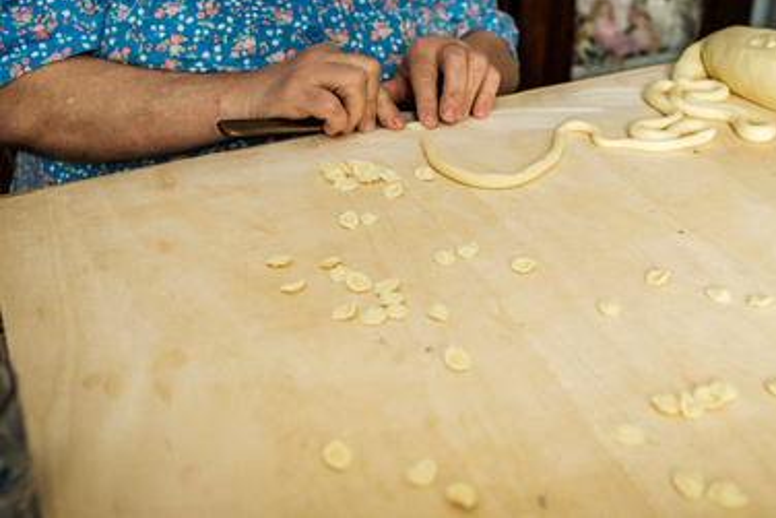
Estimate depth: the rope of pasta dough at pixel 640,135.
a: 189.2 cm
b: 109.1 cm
b
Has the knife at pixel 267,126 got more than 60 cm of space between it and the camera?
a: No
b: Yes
b
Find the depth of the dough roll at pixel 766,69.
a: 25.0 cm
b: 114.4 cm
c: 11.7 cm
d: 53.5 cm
b
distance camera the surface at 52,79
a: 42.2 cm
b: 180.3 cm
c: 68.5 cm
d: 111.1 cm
d
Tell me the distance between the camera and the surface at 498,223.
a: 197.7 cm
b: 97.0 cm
b
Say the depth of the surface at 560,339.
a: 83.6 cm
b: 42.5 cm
a
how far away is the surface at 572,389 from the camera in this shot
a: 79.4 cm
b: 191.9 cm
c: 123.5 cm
a
